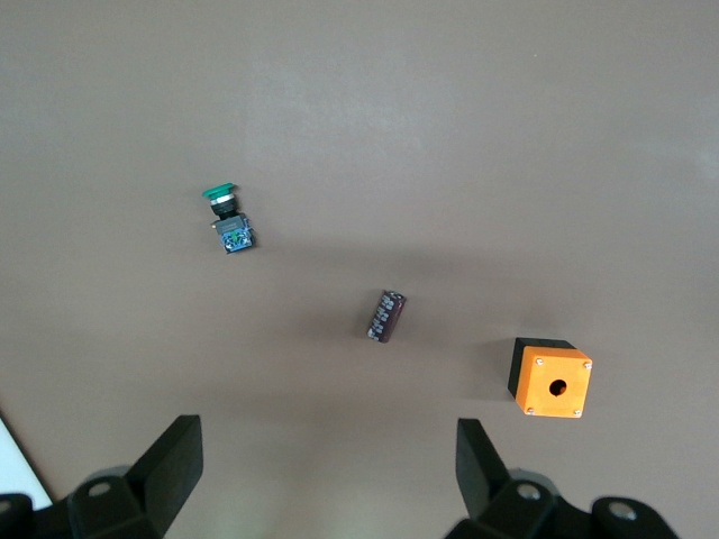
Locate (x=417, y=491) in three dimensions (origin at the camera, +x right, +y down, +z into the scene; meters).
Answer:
(0.079, 0.317, 0.623)

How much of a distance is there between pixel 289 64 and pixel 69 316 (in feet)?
1.397

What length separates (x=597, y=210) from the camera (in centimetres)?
53.9

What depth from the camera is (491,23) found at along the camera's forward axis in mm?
491

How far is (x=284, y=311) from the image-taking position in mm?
563

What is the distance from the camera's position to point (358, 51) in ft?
1.629

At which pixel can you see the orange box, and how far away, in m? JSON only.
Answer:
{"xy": [551, 380], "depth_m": 0.518}

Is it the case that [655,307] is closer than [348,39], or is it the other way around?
[348,39]

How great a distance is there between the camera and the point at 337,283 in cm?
55.6

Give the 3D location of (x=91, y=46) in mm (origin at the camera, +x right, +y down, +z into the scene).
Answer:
(-310, -257, 493)

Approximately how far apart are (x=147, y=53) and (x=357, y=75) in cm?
24.3

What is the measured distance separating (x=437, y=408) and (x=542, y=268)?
23.3 cm

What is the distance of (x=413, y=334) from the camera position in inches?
22.51

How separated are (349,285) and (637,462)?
0.486m

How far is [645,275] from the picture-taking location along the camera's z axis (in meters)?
0.557

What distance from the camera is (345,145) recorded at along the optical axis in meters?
0.519

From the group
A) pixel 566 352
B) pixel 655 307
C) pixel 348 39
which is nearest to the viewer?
pixel 348 39

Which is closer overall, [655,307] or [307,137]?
[307,137]
